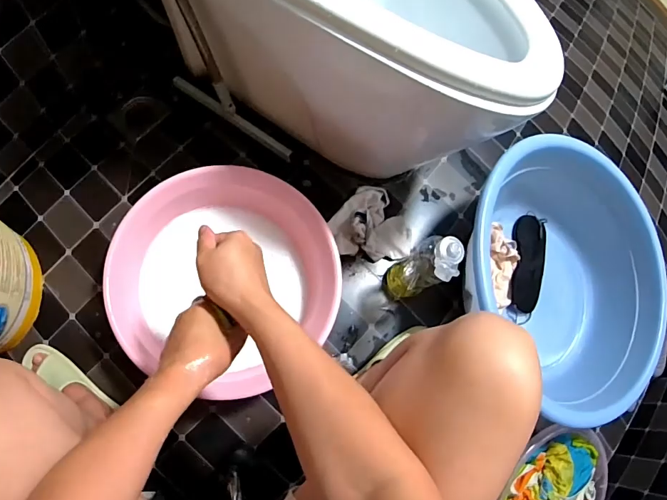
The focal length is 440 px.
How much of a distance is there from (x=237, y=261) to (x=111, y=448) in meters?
0.21

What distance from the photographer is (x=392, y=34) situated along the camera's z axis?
45.2 cm

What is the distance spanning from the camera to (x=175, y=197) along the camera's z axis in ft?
2.08

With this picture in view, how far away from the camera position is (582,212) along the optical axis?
91.0 cm

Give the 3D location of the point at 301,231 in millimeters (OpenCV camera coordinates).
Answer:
(-49, -27, 670)

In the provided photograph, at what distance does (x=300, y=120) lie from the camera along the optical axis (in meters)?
0.73

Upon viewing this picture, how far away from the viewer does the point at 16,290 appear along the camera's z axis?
55.6 cm

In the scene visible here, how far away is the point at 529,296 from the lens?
0.85 metres

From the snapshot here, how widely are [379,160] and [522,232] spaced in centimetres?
37.1

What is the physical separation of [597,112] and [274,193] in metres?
1.05

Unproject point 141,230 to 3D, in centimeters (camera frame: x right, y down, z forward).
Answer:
(-28.9, -3.1, 62.3)

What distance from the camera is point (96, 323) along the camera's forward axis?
676 mm

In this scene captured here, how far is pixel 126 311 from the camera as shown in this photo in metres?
0.61

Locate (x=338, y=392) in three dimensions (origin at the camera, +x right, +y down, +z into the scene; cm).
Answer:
(0.7, 11.2, 33.8)

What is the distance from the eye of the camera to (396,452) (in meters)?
0.31
